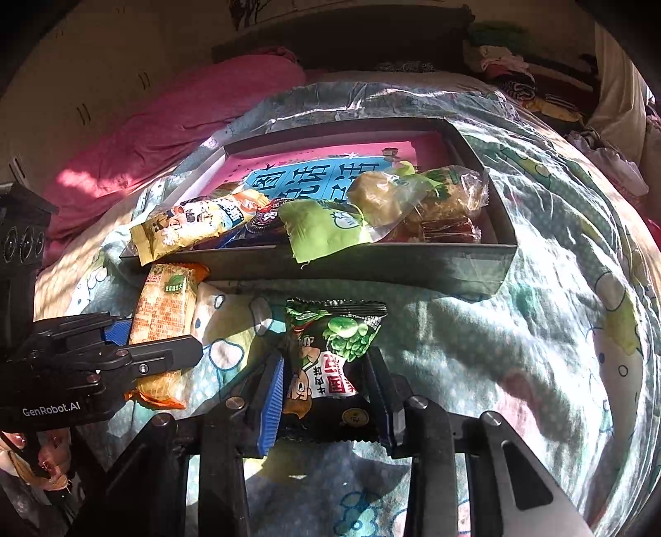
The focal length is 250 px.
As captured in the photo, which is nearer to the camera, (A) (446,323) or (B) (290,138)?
(A) (446,323)

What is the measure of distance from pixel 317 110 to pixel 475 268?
482mm

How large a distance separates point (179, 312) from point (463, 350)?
16.0 centimetres

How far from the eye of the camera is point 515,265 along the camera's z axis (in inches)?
5.16

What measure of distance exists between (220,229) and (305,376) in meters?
0.12

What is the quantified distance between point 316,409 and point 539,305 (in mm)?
136

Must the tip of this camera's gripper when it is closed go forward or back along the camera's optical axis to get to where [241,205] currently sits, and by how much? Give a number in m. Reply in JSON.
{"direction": "forward", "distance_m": 0.048}

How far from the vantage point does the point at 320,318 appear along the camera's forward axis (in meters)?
0.11

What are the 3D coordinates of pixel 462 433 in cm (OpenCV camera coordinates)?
(4.4, 4.7, 6.5)

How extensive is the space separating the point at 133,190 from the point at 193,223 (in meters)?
0.53

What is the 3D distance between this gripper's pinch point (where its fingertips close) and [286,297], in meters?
0.05

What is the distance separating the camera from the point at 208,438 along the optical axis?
0.06 meters

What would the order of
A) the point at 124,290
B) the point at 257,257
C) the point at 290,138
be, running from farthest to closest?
1. the point at 290,138
2. the point at 124,290
3. the point at 257,257

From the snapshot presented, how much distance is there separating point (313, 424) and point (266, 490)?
1.83 inches

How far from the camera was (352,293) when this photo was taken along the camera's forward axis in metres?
0.14

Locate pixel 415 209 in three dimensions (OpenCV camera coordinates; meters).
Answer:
(0.049, -0.045, 0.132)

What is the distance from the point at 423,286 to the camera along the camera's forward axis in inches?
5.12

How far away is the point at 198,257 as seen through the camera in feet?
0.48

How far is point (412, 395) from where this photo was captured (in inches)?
3.18

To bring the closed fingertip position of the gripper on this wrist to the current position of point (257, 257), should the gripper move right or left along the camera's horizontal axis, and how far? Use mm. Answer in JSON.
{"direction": "left", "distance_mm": 40}

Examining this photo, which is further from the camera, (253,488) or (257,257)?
(257,257)

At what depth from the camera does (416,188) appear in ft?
0.41

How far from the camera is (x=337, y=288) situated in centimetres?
13.8

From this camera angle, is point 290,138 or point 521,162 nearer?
point 521,162

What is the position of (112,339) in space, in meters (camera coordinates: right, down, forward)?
(-0.139, 0.033, 0.118)

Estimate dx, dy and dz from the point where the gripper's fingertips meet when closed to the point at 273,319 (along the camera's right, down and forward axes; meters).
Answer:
(-0.032, -0.019, 0.015)

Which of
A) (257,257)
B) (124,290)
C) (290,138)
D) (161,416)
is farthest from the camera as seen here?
(290,138)
